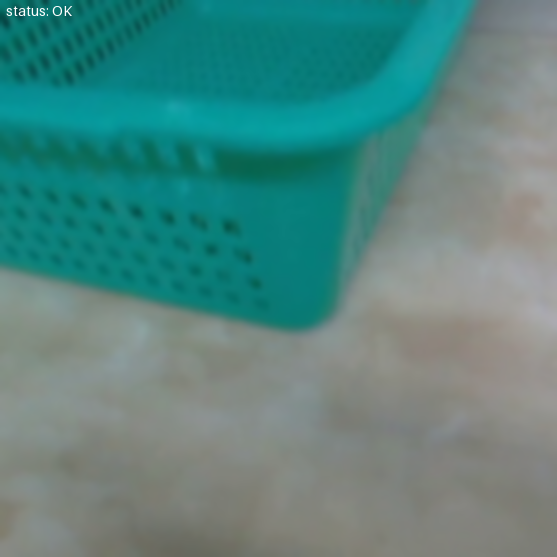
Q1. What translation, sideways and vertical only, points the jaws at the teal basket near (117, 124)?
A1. 4.4 centimetres left, 3.8 centimetres up

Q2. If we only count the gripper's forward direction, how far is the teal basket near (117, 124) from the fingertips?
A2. 8.0 centimetres

